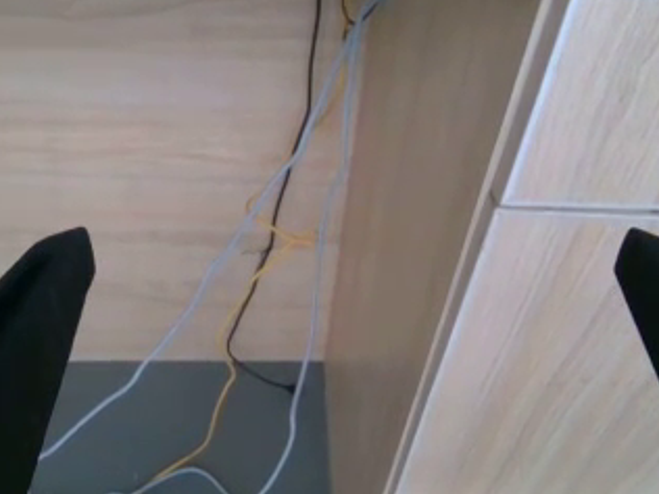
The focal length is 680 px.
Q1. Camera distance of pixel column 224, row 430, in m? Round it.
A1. Roughly 1.15 m.

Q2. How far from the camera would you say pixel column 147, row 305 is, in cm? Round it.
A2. Roughly 114 cm.

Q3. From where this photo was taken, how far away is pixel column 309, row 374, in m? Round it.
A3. Roughly 1.23 m.

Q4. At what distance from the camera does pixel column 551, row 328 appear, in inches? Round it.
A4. Roughly 19 in.

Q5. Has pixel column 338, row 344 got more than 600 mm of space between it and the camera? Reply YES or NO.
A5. YES.

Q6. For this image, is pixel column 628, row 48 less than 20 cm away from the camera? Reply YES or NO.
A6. NO.

